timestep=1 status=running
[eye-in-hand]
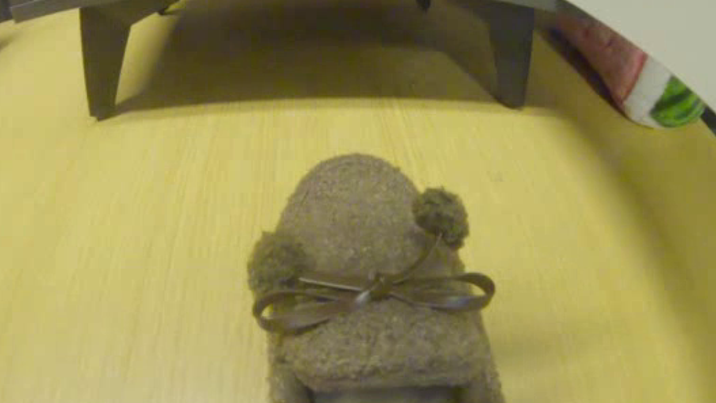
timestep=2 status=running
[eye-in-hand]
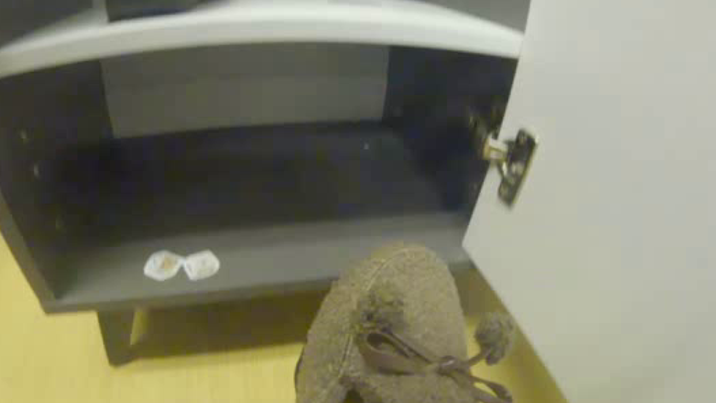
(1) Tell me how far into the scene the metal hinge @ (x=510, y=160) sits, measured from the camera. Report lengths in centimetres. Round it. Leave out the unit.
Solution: 31
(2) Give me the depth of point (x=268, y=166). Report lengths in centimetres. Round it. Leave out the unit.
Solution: 46
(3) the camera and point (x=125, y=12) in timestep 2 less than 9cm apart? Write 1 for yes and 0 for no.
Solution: 0
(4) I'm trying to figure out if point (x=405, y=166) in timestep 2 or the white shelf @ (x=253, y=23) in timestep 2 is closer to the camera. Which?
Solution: white shelf @ (x=253, y=23) in timestep 2
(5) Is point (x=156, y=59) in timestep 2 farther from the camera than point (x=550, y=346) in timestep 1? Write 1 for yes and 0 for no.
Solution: 1
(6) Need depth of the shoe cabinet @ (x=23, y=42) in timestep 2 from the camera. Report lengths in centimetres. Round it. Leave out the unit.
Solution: 19
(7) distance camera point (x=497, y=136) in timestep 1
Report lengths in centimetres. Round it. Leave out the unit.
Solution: 33
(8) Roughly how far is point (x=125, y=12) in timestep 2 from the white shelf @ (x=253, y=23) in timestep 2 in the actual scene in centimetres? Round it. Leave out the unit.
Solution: 8
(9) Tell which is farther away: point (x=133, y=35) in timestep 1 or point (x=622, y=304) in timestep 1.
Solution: point (x=133, y=35) in timestep 1
